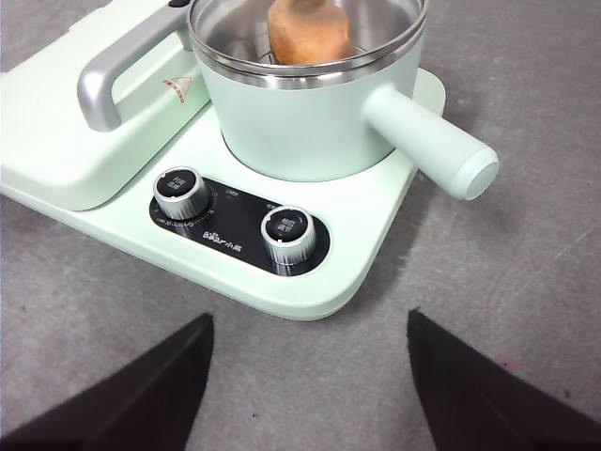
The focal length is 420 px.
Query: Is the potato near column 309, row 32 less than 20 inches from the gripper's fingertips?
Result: Yes.
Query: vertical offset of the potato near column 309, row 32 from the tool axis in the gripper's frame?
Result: 3.5 inches up.
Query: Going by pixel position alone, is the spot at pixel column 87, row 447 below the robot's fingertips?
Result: Yes.
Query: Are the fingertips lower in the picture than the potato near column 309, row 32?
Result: Yes.
